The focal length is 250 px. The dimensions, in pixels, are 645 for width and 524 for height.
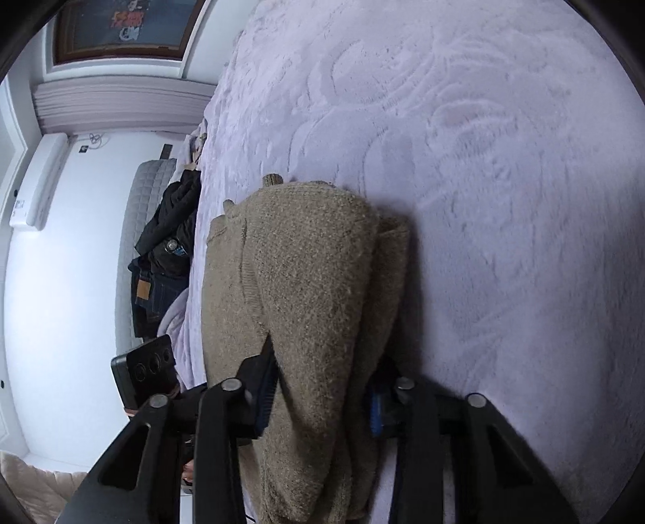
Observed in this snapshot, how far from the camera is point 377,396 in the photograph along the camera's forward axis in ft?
0.232

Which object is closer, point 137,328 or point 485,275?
point 485,275

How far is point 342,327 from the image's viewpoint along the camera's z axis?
0.246 feet

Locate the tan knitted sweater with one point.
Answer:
(305, 290)

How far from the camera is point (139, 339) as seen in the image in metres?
1.184

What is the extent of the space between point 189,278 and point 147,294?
0.269 m

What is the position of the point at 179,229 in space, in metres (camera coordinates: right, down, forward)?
(-0.504, -0.165, 0.806)

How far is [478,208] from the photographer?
0.178ft

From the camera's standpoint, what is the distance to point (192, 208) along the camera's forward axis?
2.662ft

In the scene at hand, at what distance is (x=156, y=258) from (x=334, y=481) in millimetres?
999

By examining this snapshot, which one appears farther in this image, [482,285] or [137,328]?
[137,328]

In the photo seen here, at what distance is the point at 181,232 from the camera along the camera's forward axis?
0.805 meters

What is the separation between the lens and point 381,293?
7.8cm

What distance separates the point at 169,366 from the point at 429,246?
0.236 m

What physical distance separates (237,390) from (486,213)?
9.1cm

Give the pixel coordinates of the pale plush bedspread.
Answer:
[504,169]

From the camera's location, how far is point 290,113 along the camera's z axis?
139mm

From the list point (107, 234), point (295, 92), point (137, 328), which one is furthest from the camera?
point (107, 234)

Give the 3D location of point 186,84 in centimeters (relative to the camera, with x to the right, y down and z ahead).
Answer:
(-96.2, -140.0, 123.2)
